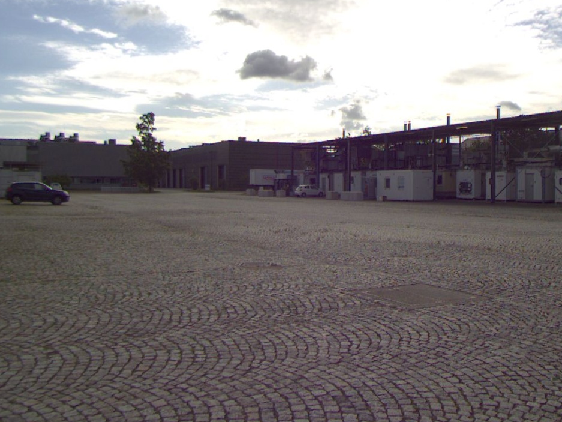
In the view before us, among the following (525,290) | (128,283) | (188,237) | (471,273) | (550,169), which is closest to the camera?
(525,290)

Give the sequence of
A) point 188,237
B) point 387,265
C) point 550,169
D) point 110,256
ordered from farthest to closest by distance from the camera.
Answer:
point 550,169 → point 188,237 → point 110,256 → point 387,265

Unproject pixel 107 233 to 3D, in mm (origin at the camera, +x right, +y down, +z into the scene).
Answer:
(-4750, 571, 16722)

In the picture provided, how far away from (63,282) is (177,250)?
418cm

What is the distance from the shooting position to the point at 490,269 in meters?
9.36

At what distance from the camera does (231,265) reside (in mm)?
10510

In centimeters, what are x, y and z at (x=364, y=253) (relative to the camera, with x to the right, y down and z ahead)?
(170, 82, 1186)

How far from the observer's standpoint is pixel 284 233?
17.2 metres

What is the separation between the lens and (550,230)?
17.5 metres

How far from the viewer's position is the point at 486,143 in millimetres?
57193

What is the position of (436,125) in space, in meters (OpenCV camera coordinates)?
(16.03, -8.46, 59.22)

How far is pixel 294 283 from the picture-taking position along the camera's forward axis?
27.1 ft

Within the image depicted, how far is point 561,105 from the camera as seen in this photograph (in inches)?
2056

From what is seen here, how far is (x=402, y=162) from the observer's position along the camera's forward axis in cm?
6500

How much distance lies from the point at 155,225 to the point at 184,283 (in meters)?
12.7

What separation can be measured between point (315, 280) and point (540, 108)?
41415mm

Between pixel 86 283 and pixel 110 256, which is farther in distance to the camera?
pixel 110 256

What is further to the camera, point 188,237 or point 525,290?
point 188,237

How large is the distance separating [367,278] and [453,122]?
47.7 m

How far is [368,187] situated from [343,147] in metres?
18.8

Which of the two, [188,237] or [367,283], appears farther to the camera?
[188,237]

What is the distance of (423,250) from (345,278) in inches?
168

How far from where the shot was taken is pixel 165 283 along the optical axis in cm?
835
